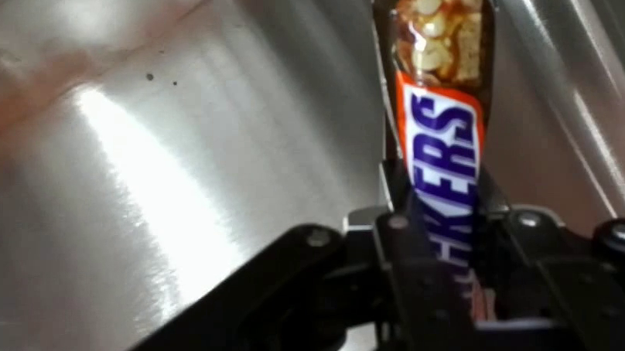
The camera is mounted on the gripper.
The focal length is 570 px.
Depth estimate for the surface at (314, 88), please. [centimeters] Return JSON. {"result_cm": 22.6}
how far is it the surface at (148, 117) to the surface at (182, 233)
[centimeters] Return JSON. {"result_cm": 5.1}
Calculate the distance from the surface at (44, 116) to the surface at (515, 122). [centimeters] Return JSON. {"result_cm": 19.2}
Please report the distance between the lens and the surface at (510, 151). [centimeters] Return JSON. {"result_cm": 22.4}
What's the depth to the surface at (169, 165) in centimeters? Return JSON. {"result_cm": 23.8}
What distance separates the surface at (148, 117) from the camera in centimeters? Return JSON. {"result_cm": 23.4}
